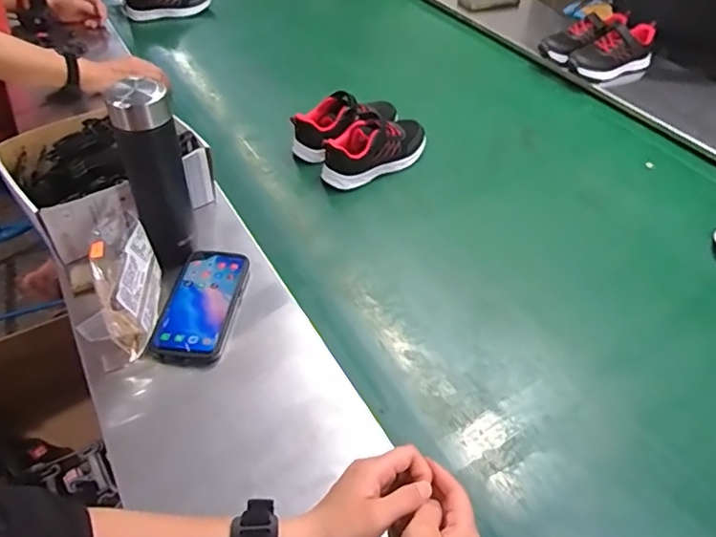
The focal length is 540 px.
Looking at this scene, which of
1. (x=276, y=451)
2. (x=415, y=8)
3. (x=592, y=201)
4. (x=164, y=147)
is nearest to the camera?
(x=276, y=451)

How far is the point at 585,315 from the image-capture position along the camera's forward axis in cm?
67.4

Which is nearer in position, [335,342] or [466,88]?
[335,342]

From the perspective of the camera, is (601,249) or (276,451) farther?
(601,249)

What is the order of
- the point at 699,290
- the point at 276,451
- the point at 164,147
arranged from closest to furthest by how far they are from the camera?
the point at 276,451
the point at 164,147
the point at 699,290

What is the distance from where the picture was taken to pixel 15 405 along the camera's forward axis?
1.022 meters

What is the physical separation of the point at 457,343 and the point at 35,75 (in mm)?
837

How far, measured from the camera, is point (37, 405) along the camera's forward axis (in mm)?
1039

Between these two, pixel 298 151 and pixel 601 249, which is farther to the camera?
pixel 298 151

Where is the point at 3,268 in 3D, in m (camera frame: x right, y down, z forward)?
(-1.054, -0.001, 1.617)

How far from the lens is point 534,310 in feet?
2.250

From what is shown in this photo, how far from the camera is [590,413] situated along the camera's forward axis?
1.930ft

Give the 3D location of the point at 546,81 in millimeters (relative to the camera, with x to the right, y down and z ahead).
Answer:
(394, -391, 1140)

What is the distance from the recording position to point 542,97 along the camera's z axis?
109.5 centimetres

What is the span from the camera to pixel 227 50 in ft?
4.115

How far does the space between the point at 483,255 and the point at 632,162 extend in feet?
1.249

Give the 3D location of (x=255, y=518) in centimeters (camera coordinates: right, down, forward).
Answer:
(-7.9, 19.4, 42.3)

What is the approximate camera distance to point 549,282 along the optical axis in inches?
27.88

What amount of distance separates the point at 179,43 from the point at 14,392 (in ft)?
2.789

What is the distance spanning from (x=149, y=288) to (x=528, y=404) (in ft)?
1.440

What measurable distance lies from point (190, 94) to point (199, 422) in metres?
0.701

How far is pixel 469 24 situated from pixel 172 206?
0.998m

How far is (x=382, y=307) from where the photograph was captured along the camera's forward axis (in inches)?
27.20
